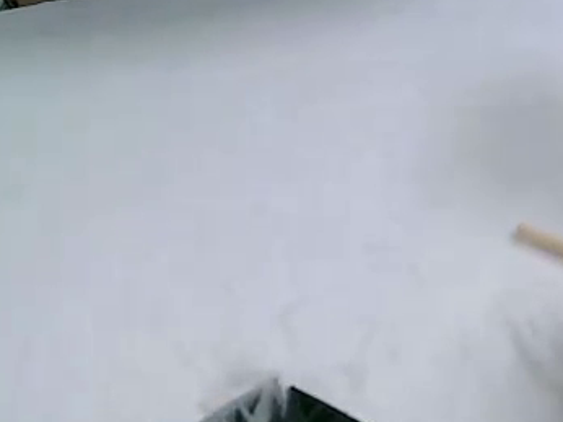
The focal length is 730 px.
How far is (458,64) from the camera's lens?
1.121ft

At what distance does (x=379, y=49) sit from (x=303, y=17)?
58 mm

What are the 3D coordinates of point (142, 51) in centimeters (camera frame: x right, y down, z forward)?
(-7.6, -8.7, 41.6)

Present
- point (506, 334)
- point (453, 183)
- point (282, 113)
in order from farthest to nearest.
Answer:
point (282, 113) → point (453, 183) → point (506, 334)

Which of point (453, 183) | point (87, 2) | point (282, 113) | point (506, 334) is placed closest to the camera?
point (506, 334)

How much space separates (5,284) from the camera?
303 millimetres

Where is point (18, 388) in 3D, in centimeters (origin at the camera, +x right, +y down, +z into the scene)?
(-9.3, 6.3, 26.3)

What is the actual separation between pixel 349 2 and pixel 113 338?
0.752 feet

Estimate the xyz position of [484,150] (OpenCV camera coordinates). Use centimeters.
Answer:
(8.2, -2.4, 29.5)

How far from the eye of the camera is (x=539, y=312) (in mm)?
235

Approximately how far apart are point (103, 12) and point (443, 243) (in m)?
0.288

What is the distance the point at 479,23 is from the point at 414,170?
0.107m

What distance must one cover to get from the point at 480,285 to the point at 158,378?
11.5cm

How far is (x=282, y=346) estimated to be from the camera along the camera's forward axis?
249 mm

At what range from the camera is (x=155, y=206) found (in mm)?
318

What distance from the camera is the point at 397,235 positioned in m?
0.273

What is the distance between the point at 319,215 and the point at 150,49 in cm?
17.6

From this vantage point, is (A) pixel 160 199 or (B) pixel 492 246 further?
(A) pixel 160 199

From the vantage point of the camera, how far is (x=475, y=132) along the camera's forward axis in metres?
0.304

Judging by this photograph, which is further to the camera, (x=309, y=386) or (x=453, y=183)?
(x=453, y=183)

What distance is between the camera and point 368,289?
25.8 centimetres

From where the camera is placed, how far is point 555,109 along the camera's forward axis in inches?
11.93

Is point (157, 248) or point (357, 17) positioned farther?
point (357, 17)
